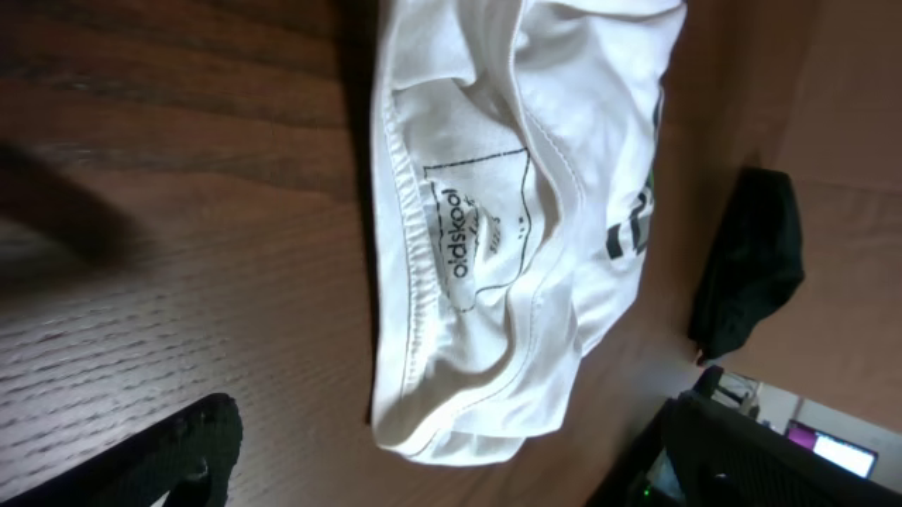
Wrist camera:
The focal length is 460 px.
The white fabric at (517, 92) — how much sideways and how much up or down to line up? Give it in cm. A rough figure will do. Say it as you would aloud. Right: two centimetres / up: five centimetres.
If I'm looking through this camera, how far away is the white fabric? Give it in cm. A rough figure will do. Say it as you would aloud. Fifteen centimetres.
